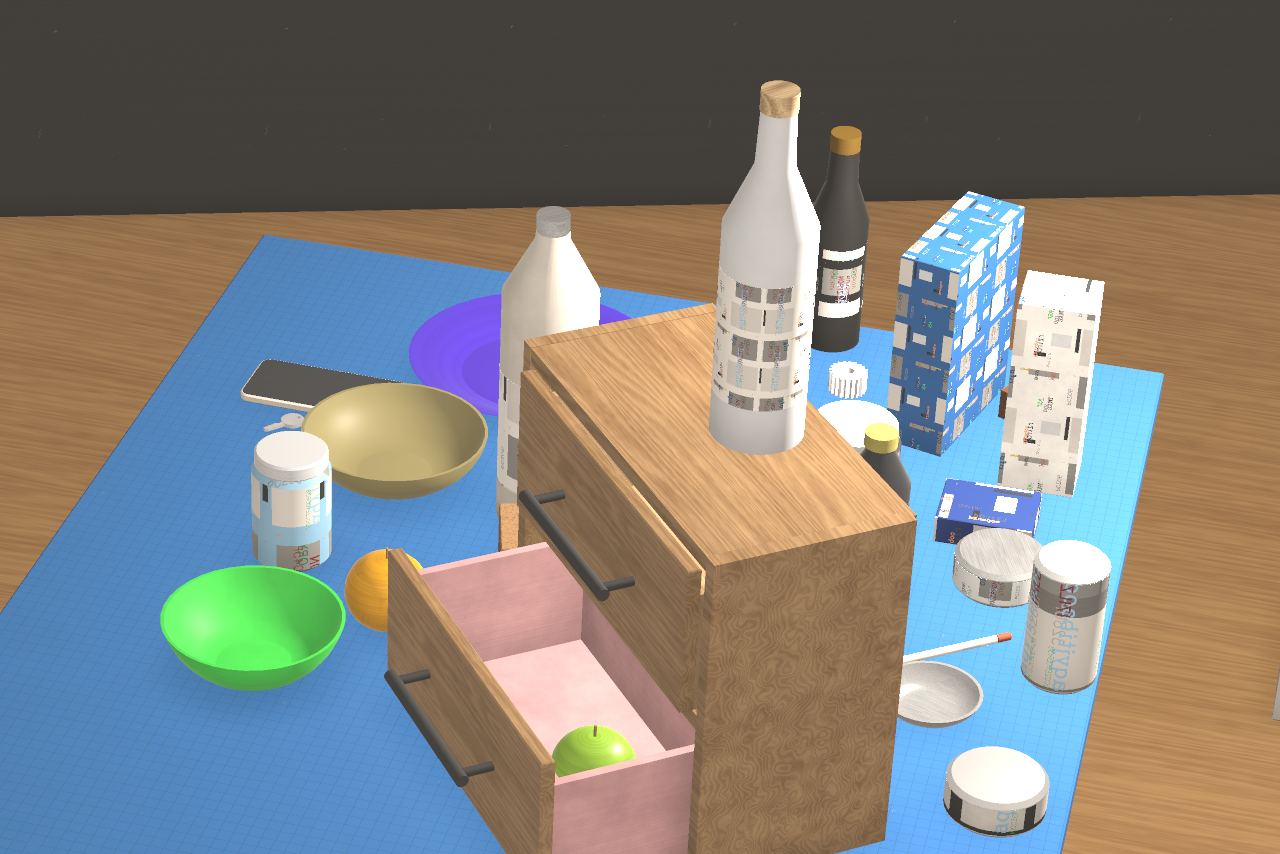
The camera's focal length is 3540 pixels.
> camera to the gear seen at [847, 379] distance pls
3.46 metres
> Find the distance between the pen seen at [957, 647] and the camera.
3.11 metres
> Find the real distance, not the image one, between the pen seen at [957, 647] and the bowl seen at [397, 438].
0.60 metres
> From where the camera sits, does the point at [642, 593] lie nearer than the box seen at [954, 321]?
yes
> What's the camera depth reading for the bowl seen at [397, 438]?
3.36 metres
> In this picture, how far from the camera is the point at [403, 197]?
5.66 metres
